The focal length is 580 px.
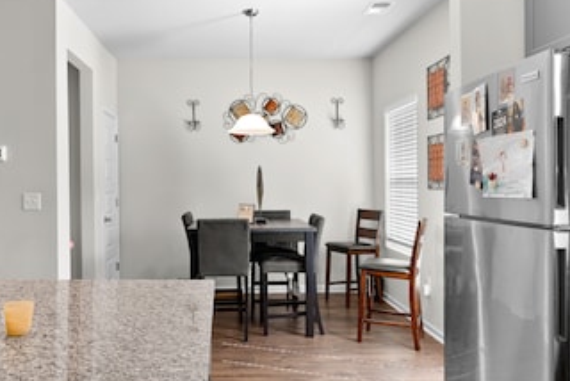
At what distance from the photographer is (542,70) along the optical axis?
5.73 ft

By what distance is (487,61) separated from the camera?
2.58 m

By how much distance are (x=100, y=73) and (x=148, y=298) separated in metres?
4.03

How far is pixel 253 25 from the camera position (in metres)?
4.80

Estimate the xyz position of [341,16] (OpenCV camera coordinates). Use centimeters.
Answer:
(42, -138, 463)

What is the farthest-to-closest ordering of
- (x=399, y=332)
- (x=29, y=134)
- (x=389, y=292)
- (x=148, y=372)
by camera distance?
(x=389, y=292) > (x=399, y=332) > (x=29, y=134) > (x=148, y=372)

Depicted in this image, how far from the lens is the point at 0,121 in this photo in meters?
3.73

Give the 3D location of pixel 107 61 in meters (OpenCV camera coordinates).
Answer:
(-1.77, -1.28, 5.56)

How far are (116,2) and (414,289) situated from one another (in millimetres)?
3010

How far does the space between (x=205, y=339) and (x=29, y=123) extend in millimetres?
3062

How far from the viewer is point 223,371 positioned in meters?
3.67

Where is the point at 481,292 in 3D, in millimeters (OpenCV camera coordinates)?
(678, 358, 2127)

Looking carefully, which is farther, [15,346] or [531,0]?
[531,0]

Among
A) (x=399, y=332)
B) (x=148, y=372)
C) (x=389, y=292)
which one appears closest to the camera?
(x=148, y=372)

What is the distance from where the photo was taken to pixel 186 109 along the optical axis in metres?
6.04

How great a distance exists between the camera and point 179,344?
46.8 inches

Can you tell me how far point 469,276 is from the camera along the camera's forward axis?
7.27 feet

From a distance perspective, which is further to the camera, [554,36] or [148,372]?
[554,36]

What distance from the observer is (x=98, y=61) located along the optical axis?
5.13m

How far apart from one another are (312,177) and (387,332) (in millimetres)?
1993

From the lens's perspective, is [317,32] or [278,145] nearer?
[317,32]

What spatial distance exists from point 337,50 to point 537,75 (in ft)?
13.7

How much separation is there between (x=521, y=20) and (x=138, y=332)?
215 centimetres
